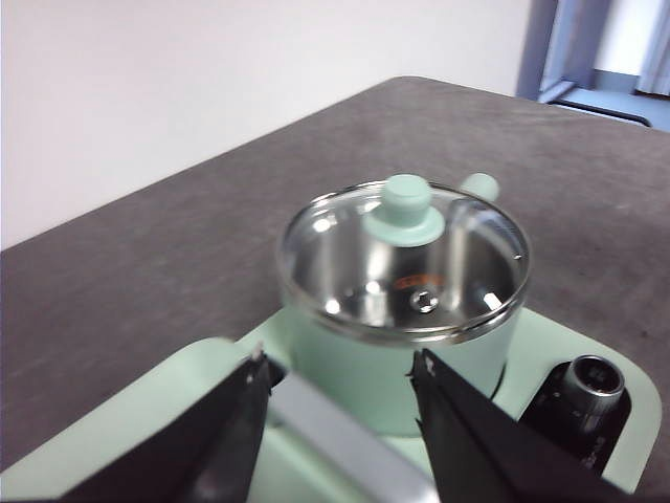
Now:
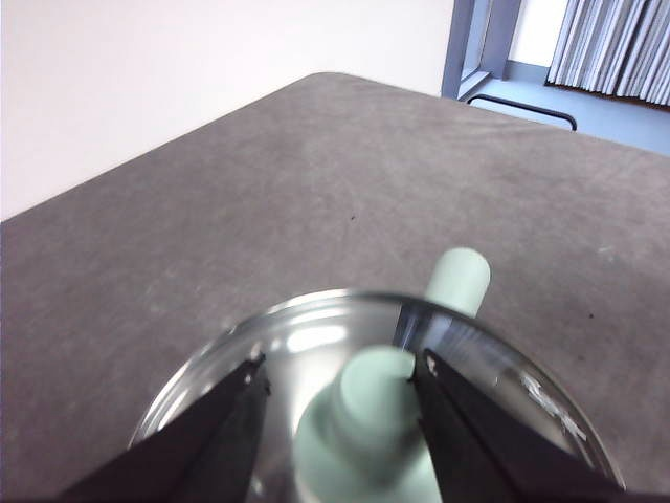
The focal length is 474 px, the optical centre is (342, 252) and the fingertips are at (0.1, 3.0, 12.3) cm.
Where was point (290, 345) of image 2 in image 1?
[360, 208]
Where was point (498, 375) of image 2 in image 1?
[480, 222]
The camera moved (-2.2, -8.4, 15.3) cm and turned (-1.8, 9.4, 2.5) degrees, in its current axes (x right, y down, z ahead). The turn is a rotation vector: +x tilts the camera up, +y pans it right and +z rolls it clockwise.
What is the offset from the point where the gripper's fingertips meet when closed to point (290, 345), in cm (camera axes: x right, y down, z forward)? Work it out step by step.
Match in image 1: (360, 208)
Lens distortion: small
Without the rotation = (360, 208) rotated by (1.8, -9.4, -2.5) degrees = (280, 193)
Disparity in y = 193 − 345 = -152 px
Pixels from centre = 193 − 252 = -59 px
Depth = (focal length × move down − pixels from centre × move ahead) ÷ disparity = (474 × (-8.4) − (-59) × 15.3) ÷ (-152) = (-3981.6 − (-902.7)) ÷ (-152) = -3078.9 ÷ (-152) = 20.3 cm
Right of the camera = (x − centre x) × depth ÷ focal length = (290 − 342) × 20.3 ÷ 474 = -2.2 cm
Down from the camera = (y − centre y) × depth ÷ focal length = (345 − 252) × 20.3 ÷ 474 = 4.0 cm
Offset = (right, down, depth) − fingertips = (-2.2, 4.0, 20.3) − (0.1, 3.0, 12.3) = (-2.3, 1.0, 8.0) cm
Would the fingertips close on that exact spot? no
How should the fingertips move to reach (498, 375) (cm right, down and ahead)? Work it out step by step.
Match in image 1: (480, 222)
Lens distortion: small
Without the rotation = (480, 222) rotated by (1.8, -9.4, -2.5) degrees = (397, 204)
Disparity in y = 204 − 375 = -171 px
Pixels from centre = 204 − 252 = -48 px
Depth = (focal length × move down − pixels from centre × move ahead) ÷ disparity = (474 × (-8.4) − (-48) × 15.3) ÷ (-171) = (-3981.6 − (-734.4)) ÷ (-171) = -3247.2 ÷ (-171) = 19.0 cm
Right of the camera = (x − centre x) × depth ÷ focal length = (498 − 342) × 19.0 ÷ 474 = 6.3 cm
Down from the camera = (y − centre y) × depth ÷ focal length = (375 − 252) × 19.0 ÷ 474 = 4.9 cm
Offset = (right, down, depth) − fingertips = (6.3, 4.9, 19.0) − (0.1, 3.0, 12.3) = (6.2, 1.9, 6.7) cm
Would the fingertips close on that exact spot? no
